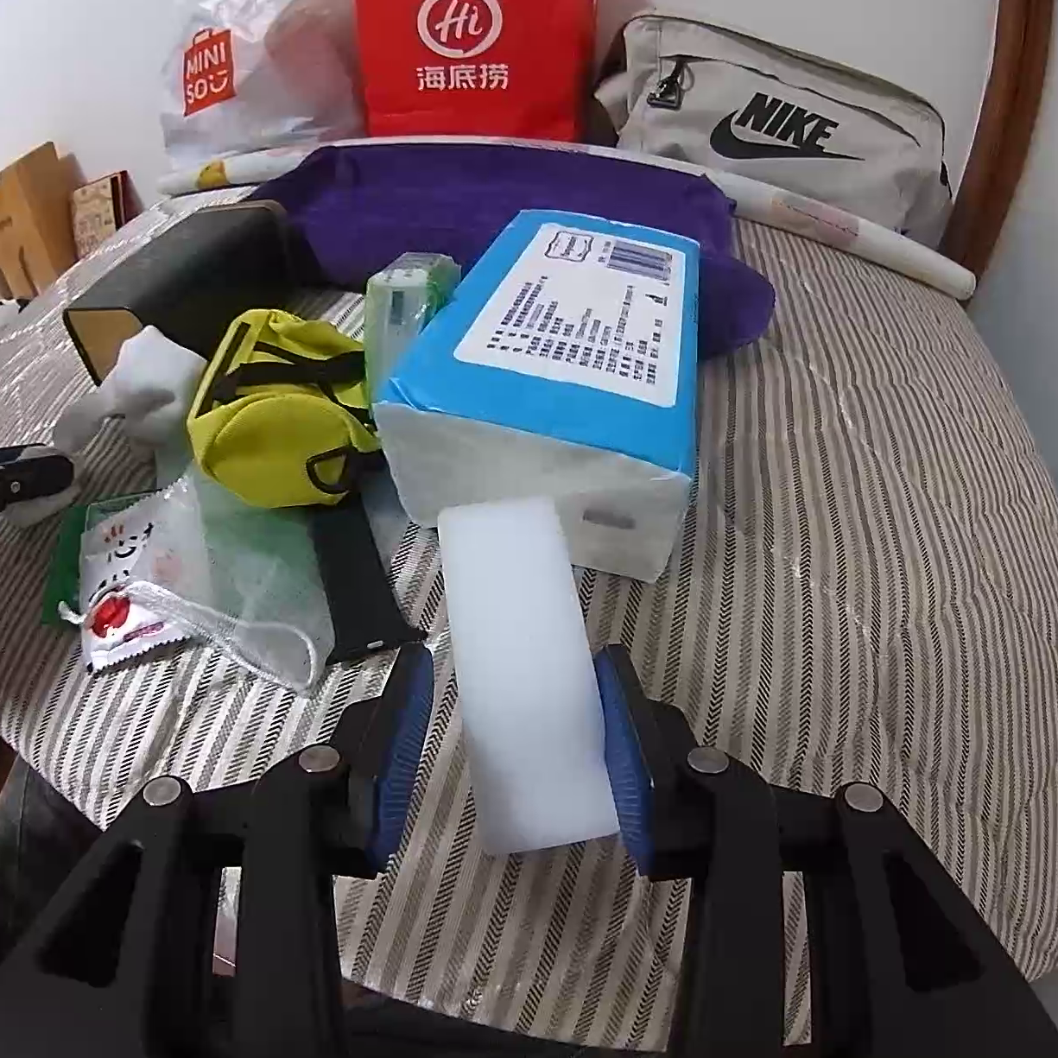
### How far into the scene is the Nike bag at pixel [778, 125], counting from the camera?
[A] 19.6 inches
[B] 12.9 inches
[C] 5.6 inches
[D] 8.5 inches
B

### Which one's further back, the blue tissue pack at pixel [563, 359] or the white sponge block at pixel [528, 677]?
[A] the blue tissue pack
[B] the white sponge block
A

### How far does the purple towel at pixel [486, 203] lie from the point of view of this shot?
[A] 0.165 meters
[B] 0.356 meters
B

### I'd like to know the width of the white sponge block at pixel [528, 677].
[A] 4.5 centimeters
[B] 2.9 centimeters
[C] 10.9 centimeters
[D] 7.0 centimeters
B

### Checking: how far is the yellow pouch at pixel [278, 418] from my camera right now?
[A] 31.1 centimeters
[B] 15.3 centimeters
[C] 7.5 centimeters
B

